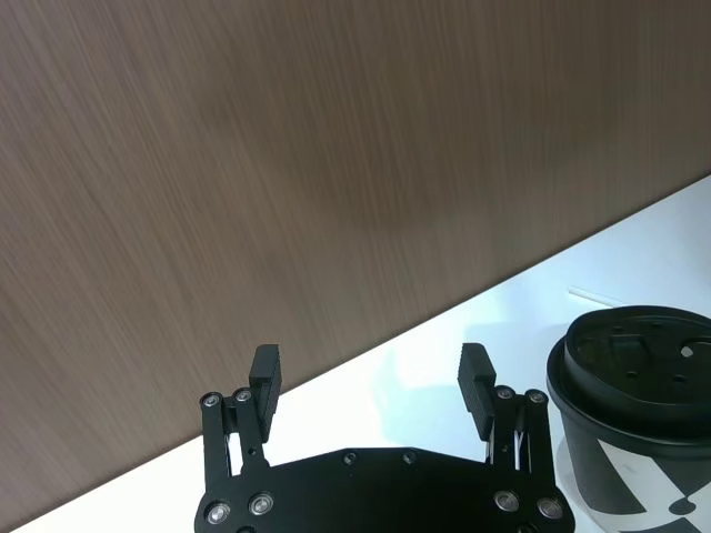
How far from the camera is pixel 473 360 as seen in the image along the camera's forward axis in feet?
0.56

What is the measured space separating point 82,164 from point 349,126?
0.662 feet

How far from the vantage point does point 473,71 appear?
0.40 m

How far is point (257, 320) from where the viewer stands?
38.6 centimetres

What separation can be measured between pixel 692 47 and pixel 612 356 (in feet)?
1.71

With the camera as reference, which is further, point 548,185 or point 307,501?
point 548,185

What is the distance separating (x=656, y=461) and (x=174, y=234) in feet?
1.06

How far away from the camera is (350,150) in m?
0.38

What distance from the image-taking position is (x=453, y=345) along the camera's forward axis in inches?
16.36

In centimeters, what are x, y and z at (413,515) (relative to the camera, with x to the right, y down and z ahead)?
(1.5, 6.3, 11.1)

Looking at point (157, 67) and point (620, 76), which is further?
point (620, 76)

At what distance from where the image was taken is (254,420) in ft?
0.50

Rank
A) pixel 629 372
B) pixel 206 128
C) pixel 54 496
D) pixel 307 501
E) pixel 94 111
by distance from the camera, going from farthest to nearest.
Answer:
pixel 54 496
pixel 206 128
pixel 94 111
pixel 629 372
pixel 307 501

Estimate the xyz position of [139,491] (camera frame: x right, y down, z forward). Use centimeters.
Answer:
(-17.7, 18.3, 35.6)

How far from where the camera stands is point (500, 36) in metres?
0.41

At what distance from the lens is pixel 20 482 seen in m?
0.34

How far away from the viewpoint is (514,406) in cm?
15.2

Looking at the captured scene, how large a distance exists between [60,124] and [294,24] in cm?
17.9

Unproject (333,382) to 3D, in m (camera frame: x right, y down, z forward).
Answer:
(-0.020, 0.108, 0.416)

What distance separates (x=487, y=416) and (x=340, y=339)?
0.930 feet

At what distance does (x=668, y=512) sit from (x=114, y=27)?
16.22 inches

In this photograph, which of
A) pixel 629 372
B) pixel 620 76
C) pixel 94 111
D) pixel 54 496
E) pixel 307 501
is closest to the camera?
pixel 307 501

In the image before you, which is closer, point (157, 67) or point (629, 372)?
point (629, 372)
